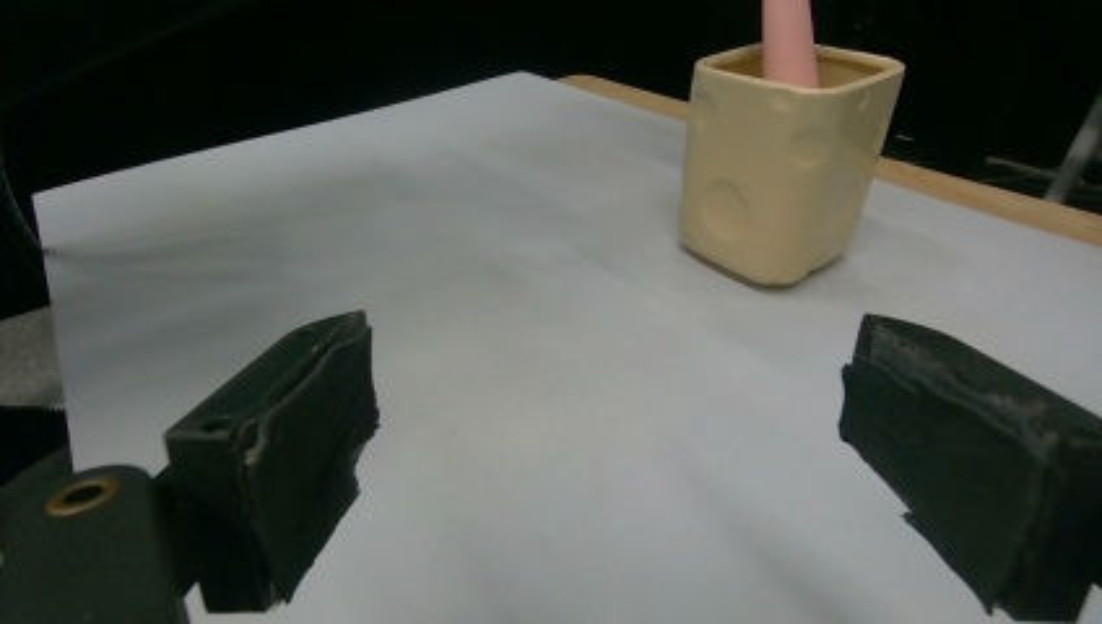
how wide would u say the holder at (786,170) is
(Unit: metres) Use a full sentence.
Side to side, the width of the holder at (786,170) is about 0.098 metres.
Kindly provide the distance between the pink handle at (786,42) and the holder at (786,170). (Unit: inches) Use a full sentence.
The distance separating the pink handle at (786,42) and the holder at (786,170) is roughly 2.7 inches.
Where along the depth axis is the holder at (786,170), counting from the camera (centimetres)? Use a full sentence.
From where the picture was taken, the holder at (786,170) is about 26.6 centimetres away.
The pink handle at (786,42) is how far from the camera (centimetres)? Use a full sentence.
The camera is separated from the pink handle at (786,42) by 28.1 centimetres.
